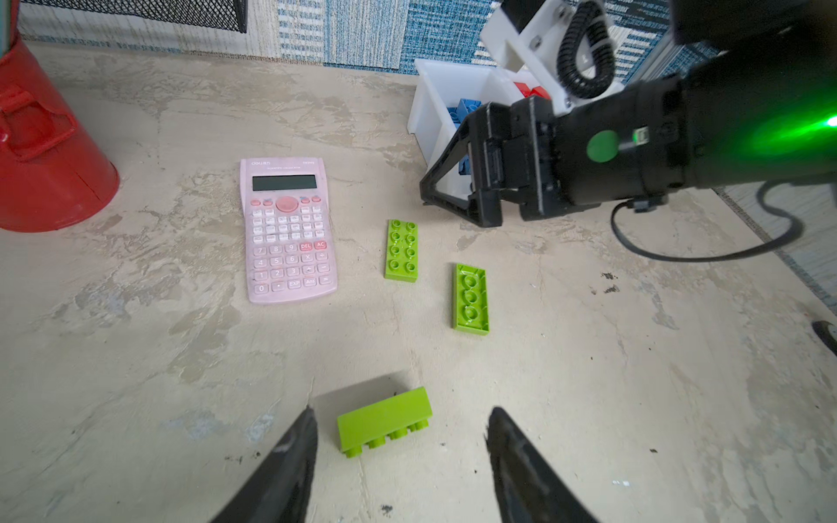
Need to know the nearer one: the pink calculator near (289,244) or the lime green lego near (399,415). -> lime green lego
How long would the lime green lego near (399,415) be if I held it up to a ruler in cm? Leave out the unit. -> 6.3
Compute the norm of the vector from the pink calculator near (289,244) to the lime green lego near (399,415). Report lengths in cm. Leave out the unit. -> 16.4
